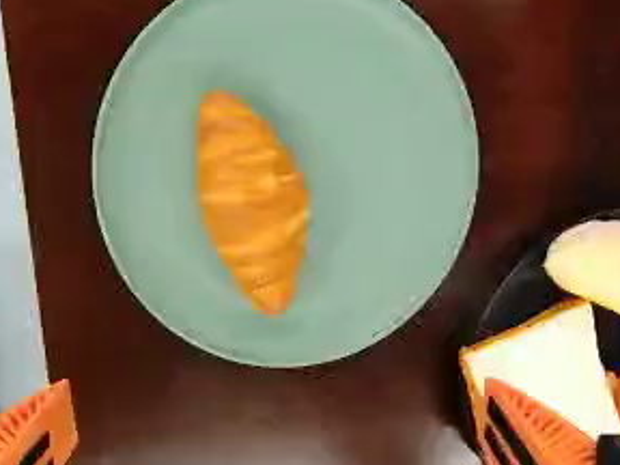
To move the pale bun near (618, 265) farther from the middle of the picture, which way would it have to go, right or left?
right

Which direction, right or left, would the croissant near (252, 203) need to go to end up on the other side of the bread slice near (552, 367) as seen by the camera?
right

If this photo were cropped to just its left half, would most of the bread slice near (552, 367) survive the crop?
no

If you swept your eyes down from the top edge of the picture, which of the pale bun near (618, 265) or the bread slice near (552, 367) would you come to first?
the pale bun

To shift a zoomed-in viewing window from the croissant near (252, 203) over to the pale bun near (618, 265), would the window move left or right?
right

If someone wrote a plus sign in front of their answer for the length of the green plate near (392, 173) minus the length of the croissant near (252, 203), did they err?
no

